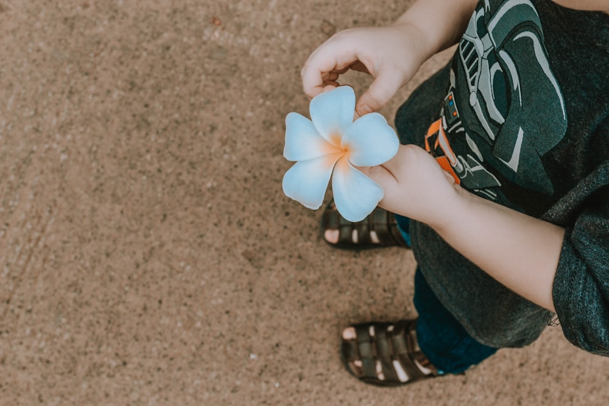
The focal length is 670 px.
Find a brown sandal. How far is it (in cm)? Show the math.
Position in the image: (386, 354)
Edges: (342, 346), (437, 370)
Apparent span = √((437 − 342)² + (370 − 346)²) = 98 px
Actual span ≈ 13.1 cm
Depth = focal length × actual span ÷ apparent span = 670 × 13.1 ÷ 98 = 89.6 cm
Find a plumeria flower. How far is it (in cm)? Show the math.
Position in the image: (337, 154)
Edges: (334, 89), (346, 219)
Apparent span = √((346 − 334)² + (219 − 89)²) = 131 px
Actual span ≈ 8.6 cm
Depth = focal length × actual span ÷ apparent span = 670 × 8.6 ÷ 131 = 44.0 cm
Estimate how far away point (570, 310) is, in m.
0.49
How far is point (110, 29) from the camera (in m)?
0.99
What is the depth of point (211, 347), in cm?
91.7
